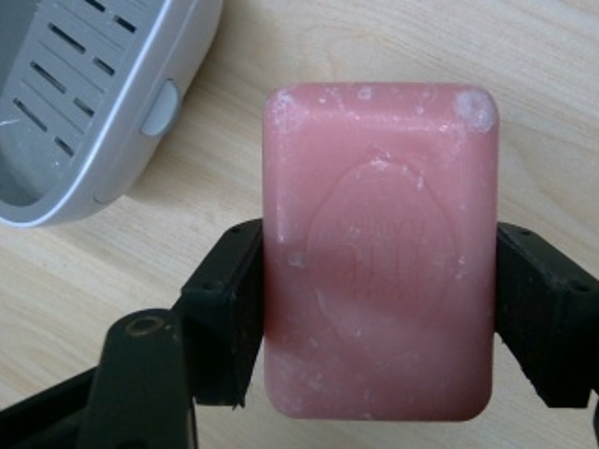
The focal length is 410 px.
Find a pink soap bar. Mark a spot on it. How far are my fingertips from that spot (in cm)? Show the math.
Where the fingertips would meet: pixel (374, 247), depth ≈ 11.2 cm
Pink soap bar: pixel (379, 150), depth ≈ 8.1 cm
Forward = object depth − fingertip depth = 8.1 − 11.2 = -3.1 cm
Right of the fingertips ≈ -0.1 cm
Down from the fingertips ≈ -2.1 cm
Distance = √(forward² + right² + down²) = √((-3.1)² + (-0.1)² + (-2.1)²) = 3.7 cm
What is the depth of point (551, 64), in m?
0.159
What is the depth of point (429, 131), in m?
0.080
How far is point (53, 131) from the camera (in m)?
0.148
